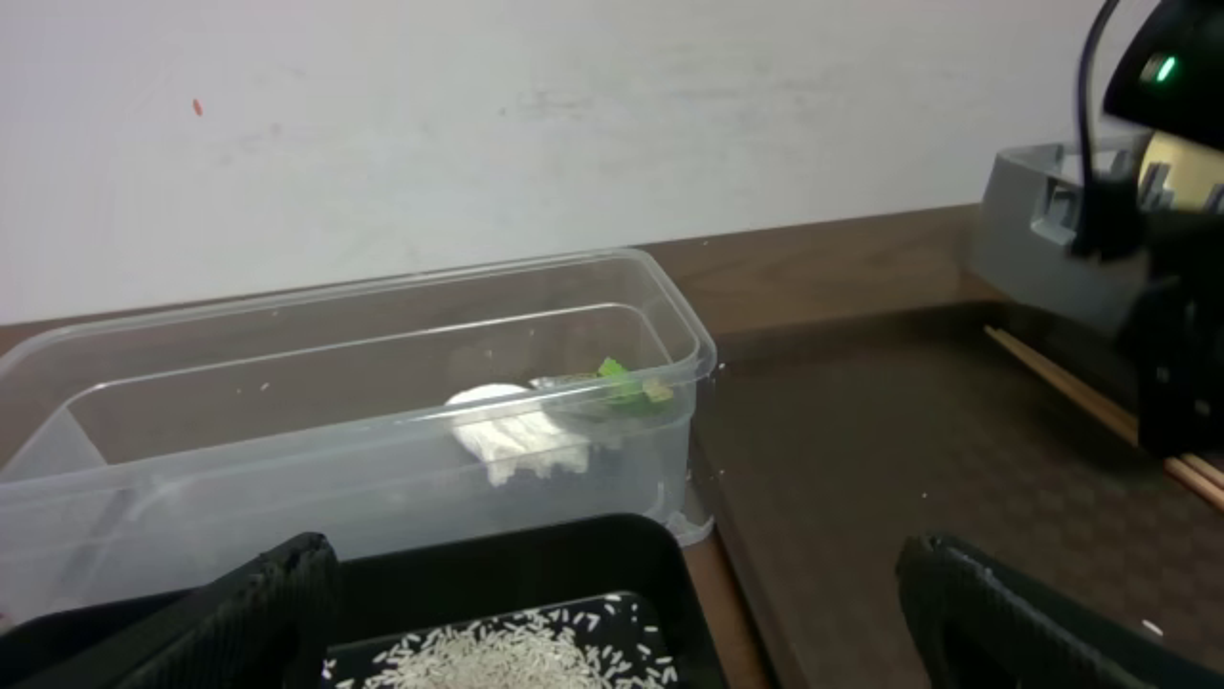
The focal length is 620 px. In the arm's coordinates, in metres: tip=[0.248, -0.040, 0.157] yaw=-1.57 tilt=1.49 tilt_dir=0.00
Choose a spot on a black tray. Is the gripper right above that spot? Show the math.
Black tray: at (549, 567)
Spot straight below the gripper: below the picture
Error right in the picture ≈ -0.032 m
Error up in the picture ≈ 0.117 m
Picture right, in the arm's axes = (cos(yaw), sin(yaw)) = (cos(-1.57), sin(-1.57)) = (0.001, -1.000)
Picture up, in the arm's axes = (-sin(yaw), cos(yaw)) = (1.000, 0.001)
Move = error right * picture right + error up * picture up = -0.032 * (0.001, -1.000) + 0.117 * (1.000, 0.001) = (0.117, 0.032) m
Target = tip + move = (0.248, -0.040) + (0.117, 0.032) = (0.365, -0.008) m
Distance to move = sqrt(0.117^2 + 0.032^2) = 0.121 m
Lined up (within 0.02 m)? 0.121 >= 0.02, so no
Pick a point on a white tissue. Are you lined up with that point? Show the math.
White tissue: at (521, 441)
Spot straight below the gripper: below the picture
Error right in the picture ≈ -0.041 m
Error up in the picture ≈ 0.138 m
Picture right, in the arm's axes = (cos(yaw), sin(yaw)) = (cos(-1.57), sin(-1.57)) = (0.001, -1.000)
Picture up, in the arm's axes = (-sin(yaw), cos(yaw)) = (1.000, 0.001)
Move = error right * picture right + error up * picture up = -0.041 * (0.001, -1.000) + 0.138 * (1.000, 0.001) = (0.138, 0.041) m
Target = tip + move = (0.248, -0.040) + (0.138, 0.041) = (0.386, 0.001) m
Distance to move = sqrt(0.138^2 + 0.041^2) = 0.144 m
Lined up (within 0.02 m)? 0.144 >= 0.02, so no
